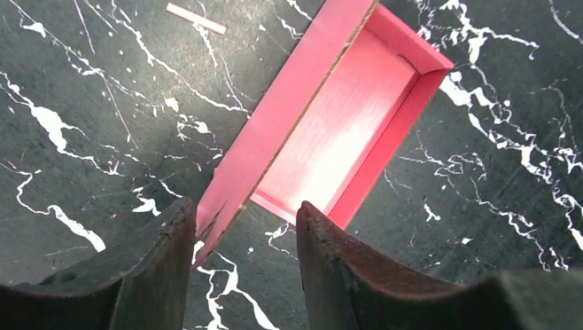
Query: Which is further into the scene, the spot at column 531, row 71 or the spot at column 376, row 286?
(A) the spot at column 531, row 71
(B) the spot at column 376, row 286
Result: A
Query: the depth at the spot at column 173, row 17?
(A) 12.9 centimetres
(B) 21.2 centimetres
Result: B
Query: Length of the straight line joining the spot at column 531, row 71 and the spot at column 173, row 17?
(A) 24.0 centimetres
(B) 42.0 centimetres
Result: A
